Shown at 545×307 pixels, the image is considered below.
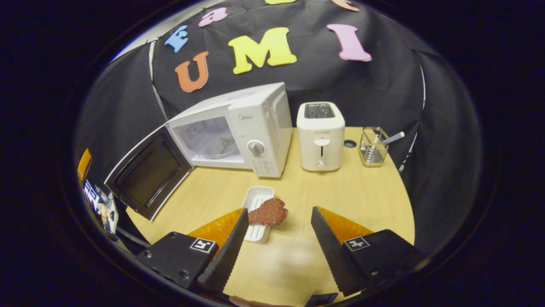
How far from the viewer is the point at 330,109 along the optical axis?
14.91 inches

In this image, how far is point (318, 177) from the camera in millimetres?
374

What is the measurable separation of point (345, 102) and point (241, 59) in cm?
59.6

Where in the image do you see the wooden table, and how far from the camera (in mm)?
[353,196], 293 mm

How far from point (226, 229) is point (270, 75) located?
71.1 centimetres

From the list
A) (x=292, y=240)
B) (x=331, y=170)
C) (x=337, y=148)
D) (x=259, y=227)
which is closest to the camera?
(x=292, y=240)

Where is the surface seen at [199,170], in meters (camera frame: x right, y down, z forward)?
(-0.324, 0.071, 0.524)

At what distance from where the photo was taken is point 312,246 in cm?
21.6

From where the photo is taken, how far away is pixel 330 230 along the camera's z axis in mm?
87

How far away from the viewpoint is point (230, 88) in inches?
25.43

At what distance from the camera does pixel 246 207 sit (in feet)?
1.03

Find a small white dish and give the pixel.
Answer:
(257, 202)

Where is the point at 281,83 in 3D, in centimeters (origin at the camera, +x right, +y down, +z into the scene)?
(3.0, -31.5, 45.5)

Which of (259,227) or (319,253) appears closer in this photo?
(319,253)

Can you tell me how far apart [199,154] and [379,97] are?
3.031 ft

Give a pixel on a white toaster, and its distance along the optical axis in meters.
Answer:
(320, 135), 0.305 meters

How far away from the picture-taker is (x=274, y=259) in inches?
8.11

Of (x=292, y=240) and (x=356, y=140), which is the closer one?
(x=292, y=240)

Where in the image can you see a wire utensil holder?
(374, 147)

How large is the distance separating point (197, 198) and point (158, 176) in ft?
0.66

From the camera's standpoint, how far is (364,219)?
0.23 m

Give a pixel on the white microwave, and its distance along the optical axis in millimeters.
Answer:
(255,128), 290 millimeters
